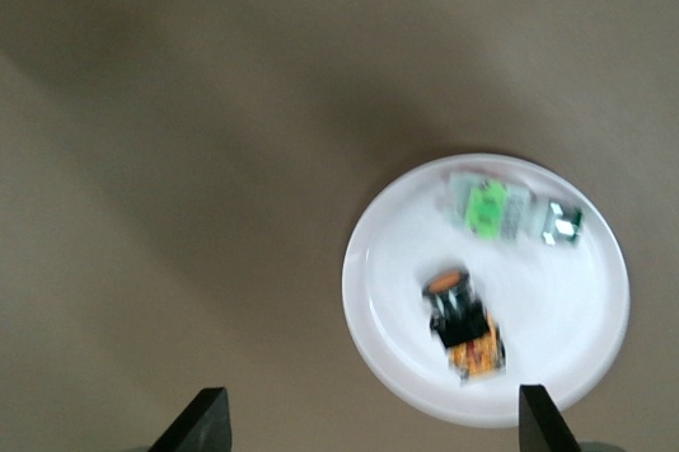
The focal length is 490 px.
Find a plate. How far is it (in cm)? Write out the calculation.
Location: (557, 301)
Opposite edges: (352, 335), (617, 244)
Size in the image = √((617 - 352)² + (335 - 244)²) = 280 px
True size ≈ 18.7 cm
Depth = focal length · true size / size in the image = 490 · 18.7 / 280 = 32.7 cm
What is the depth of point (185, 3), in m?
0.337
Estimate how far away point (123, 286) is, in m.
0.396
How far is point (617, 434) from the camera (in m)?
0.344
